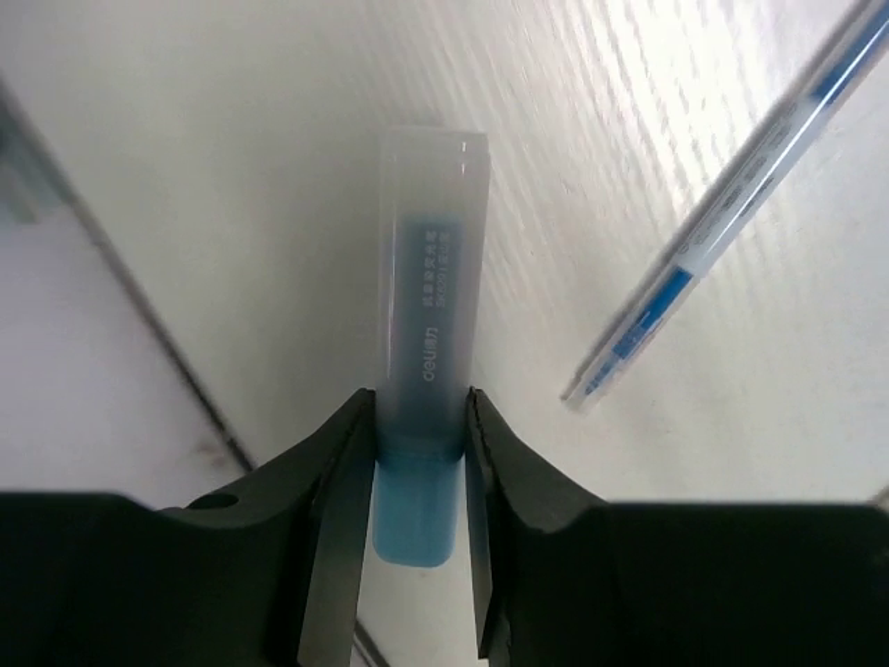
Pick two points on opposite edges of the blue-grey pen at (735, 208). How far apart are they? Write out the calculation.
Actual size ≈ 1.1 cm
Edge pixels: (716, 193), (748, 218)
Apparent size = √((748 − 716)² + (218 − 193)²) = 41 px
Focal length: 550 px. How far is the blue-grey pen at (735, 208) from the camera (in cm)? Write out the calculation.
Depth = focal length × actual size ÷ apparent size = 550 × 1.1 ÷ 41 = 14.8 cm
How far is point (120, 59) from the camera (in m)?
0.15
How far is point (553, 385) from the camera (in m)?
0.17
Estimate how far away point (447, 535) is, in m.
0.15
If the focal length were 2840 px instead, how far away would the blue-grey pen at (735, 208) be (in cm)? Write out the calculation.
Depth = focal length × actual size ÷ apparent size = 2840 × 1.1 ÷ 41 = 76.2 cm
